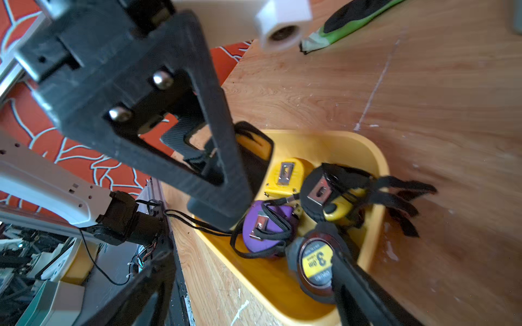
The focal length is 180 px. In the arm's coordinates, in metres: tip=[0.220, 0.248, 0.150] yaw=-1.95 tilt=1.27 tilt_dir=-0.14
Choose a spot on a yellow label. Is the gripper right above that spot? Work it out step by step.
Yellow label: pixel (316, 262)
Going straight down, the gripper lands at: (321, 288)
Gap right in the picture ≈ 0.001 m
Gap up in the picture ≈ 0.017 m
Picture right, in the arm's axes = (cos(yaw), sin(yaw)) = (cos(-1.95), sin(-1.95)) = (-0.370, -0.929)
Picture up, in the arm's axes = (-sin(yaw), cos(yaw)) = (0.929, -0.370)
Move = gap right * picture right + gap up * picture up = 0.001 * (-0.370, -0.929) + 0.017 * (0.929, -0.370) = (0.015, -0.007) m
Goal = tip + move = (0.220, 0.248) + (0.015, -0.007) = (0.235, 0.241) m
Distance to move = sqrt(0.015^2 + (-0.007)^2) = 0.017 m
Lined up (within 0.02 m)? 0.017 < 0.02, so yes
